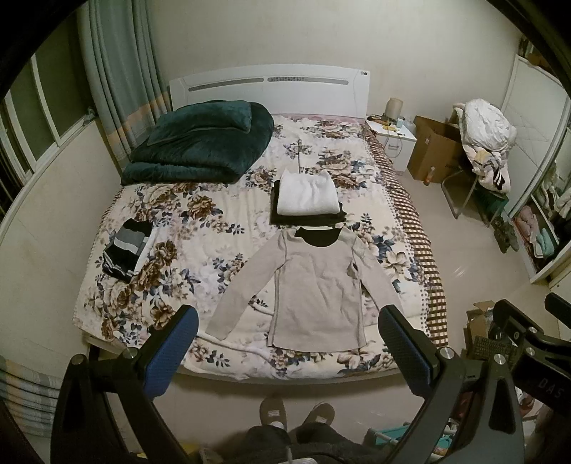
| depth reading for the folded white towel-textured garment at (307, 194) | 925 mm |
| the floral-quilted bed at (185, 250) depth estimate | 849 mm |
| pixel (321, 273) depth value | 797 mm |
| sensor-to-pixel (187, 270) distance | 793 mm |
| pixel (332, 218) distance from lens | 941 mm |
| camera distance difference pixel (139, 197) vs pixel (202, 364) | 413 mm |
